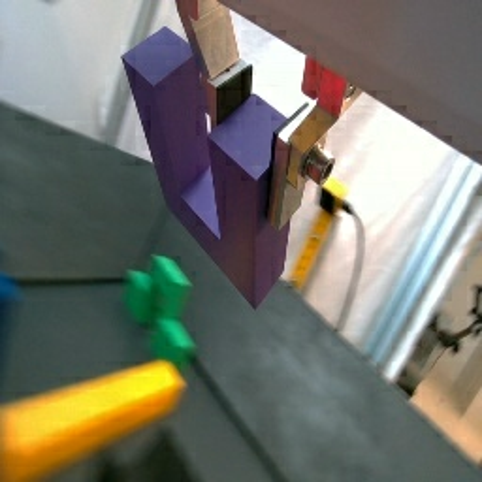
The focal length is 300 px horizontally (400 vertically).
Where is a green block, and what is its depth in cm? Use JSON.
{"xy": [172, 341], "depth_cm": 45.3}
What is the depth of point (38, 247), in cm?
45.7
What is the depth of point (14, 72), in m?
0.807
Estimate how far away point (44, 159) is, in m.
0.477
